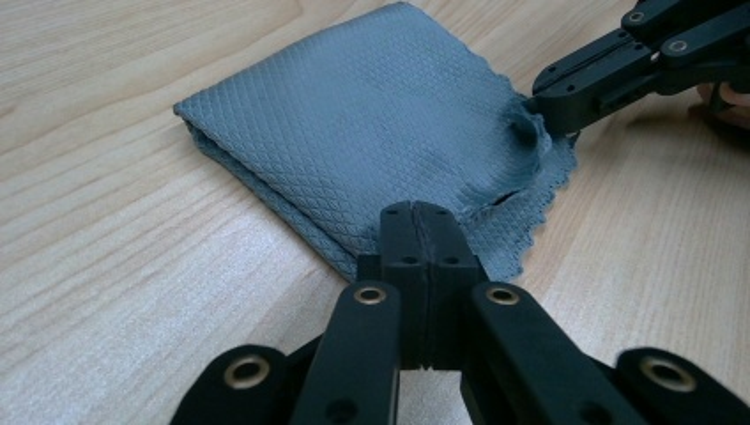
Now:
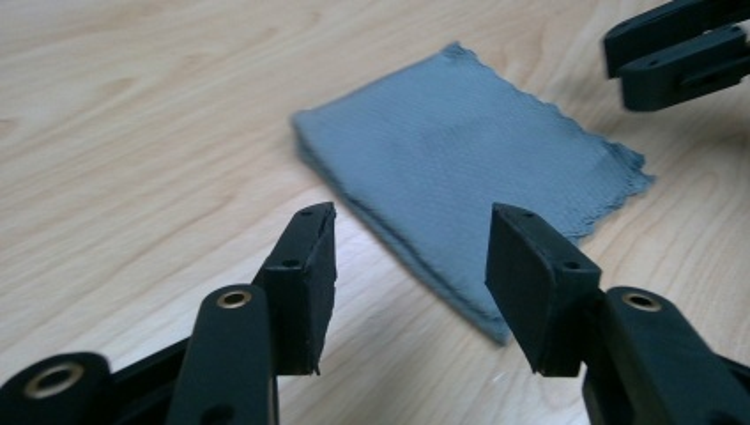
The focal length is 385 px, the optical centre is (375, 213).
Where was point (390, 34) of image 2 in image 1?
out of view
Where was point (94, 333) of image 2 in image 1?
out of view
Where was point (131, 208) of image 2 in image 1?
out of view
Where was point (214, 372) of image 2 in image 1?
on the gripper
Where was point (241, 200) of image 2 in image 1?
[25, 114]
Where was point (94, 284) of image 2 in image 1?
out of view
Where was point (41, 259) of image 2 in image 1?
out of view
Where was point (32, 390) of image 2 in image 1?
on the gripper
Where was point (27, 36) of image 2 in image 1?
out of view
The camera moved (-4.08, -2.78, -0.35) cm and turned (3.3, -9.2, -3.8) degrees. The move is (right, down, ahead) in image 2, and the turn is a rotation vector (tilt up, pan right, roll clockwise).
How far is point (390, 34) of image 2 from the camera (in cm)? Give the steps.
Match in image 1: out of view, so can't triangulate
Depth ~ 23.6 cm
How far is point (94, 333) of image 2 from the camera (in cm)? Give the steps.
Match in image 1: out of view, so can't triangulate
Depth ~ 11.6 cm
